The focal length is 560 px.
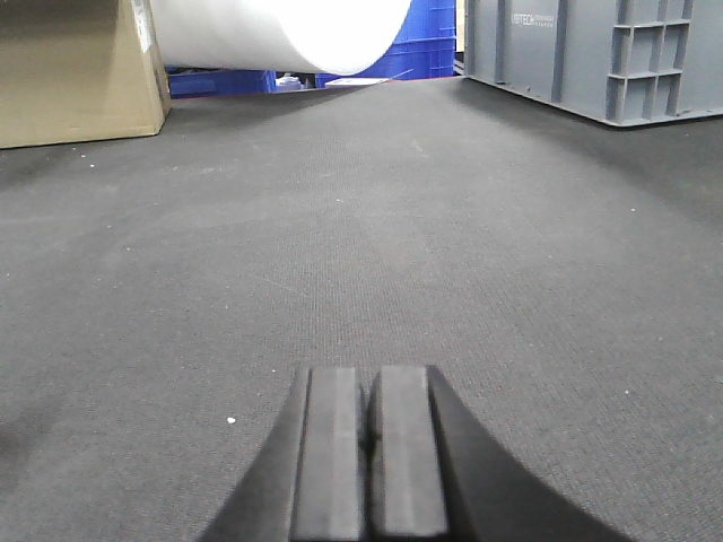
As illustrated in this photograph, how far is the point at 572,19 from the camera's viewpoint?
32.65 inches

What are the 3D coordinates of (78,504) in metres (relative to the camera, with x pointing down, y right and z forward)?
(0.121, -0.134, 0.269)

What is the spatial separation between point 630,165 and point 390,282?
37.4 cm

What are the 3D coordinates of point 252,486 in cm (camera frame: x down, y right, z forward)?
(3.2, -1.5, 7.7)

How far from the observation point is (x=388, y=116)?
3.202ft

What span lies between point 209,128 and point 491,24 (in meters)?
0.574

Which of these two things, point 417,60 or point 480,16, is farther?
point 417,60

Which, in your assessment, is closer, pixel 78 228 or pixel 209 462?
pixel 209 462

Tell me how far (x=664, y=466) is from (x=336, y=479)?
0.816 feet

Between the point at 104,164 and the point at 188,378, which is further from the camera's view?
the point at 104,164

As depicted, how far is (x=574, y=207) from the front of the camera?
0.556 meters

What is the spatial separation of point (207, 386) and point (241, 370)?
2.3 cm

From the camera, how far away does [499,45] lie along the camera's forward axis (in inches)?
41.77

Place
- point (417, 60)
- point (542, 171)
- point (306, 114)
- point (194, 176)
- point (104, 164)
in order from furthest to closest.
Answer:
point (417, 60) → point (306, 114) → point (104, 164) → point (194, 176) → point (542, 171)

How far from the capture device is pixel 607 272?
17.09 inches

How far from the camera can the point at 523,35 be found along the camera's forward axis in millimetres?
983

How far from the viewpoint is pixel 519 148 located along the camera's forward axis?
747mm

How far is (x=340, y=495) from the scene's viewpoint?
7.3cm

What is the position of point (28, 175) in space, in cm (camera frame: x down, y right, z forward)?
(-10.7, -46.5, 79.2)

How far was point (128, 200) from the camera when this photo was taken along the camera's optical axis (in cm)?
67.1

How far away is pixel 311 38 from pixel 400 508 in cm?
107.9

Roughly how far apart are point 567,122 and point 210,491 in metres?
0.751

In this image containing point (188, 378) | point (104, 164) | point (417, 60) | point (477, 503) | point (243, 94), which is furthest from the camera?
point (417, 60)
